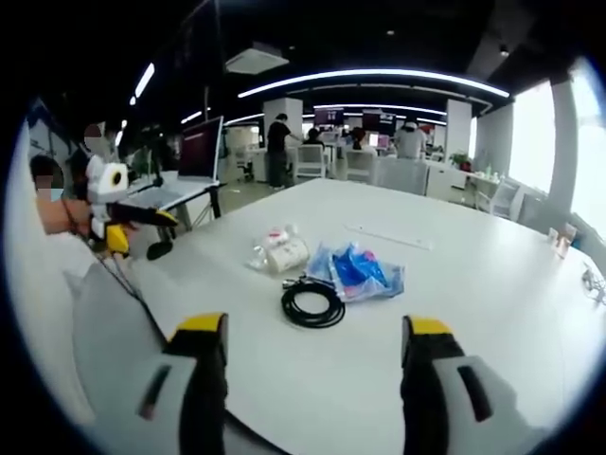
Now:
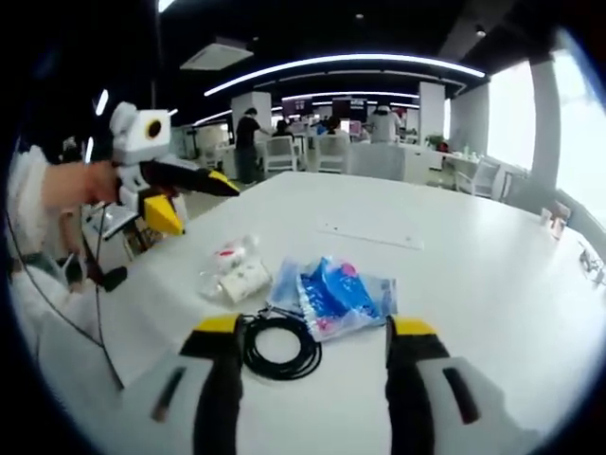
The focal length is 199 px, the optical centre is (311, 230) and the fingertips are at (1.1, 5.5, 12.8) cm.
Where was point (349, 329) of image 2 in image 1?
[367, 294]
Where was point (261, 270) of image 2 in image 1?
[303, 249]
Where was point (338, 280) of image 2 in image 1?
[361, 263]
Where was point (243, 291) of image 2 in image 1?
[286, 263]
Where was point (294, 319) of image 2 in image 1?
[325, 286]
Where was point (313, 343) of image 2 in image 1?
[339, 303]
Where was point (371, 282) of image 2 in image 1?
[386, 266]
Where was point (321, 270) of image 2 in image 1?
[349, 252]
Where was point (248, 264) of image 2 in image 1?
[293, 243]
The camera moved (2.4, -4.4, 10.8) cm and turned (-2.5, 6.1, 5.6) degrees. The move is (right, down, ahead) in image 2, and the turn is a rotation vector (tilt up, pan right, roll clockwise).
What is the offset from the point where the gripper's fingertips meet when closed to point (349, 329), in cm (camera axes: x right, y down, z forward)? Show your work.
Match in image 1: (367, 294)
Lens distortion: too large to triangulate
Depth ≈ 25.0 cm
Right of the camera ≈ 5.4 cm
Down from the camera ≈ 13.9 cm
Offset = (right, down, depth) − fingertips = (5.4, 13.9, 25.0) − (1.1, 5.5, 12.8) = (4.3, 8.4, 12.2) cm
Between the fingers? no
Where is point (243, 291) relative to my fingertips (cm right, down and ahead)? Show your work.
Match in image 1: (286, 263)
Lens distortion: too large to triangulate
Depth ≈ 30.8 cm
Right of the camera ≈ -11.3 cm
Down from the camera ≈ 10.3 cm
Offset = (right, down, depth) − fingertips = (-11.3, 10.3, 30.8) − (1.1, 5.5, 12.8) = (-12.4, 4.8, 18.0) cm
Between the fingers? no
